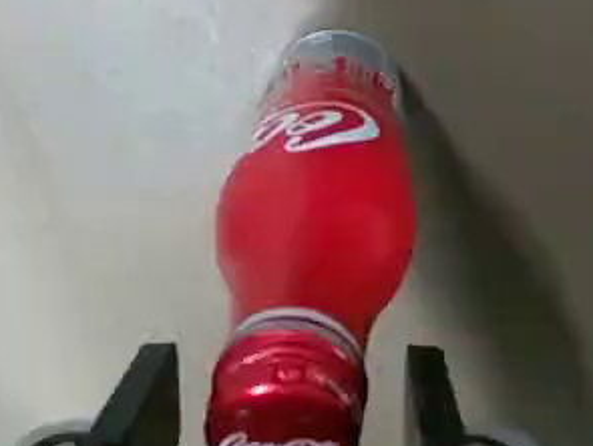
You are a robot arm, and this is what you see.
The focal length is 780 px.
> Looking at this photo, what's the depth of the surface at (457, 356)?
35.3 cm
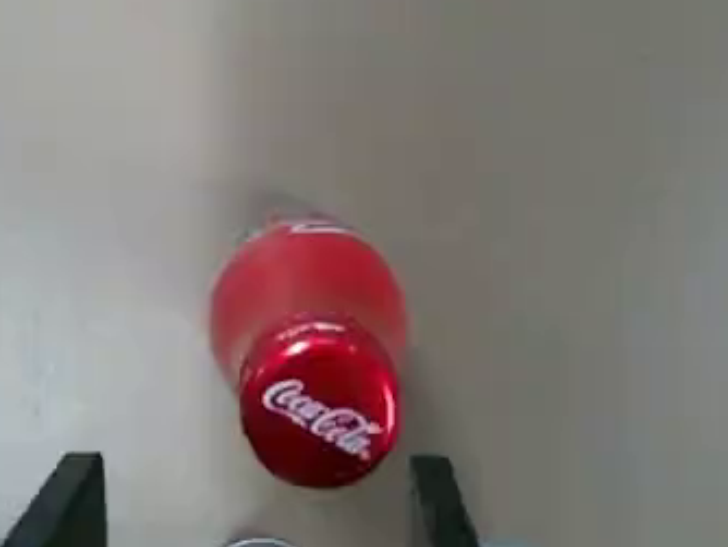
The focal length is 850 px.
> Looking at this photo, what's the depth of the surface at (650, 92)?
32.9 cm
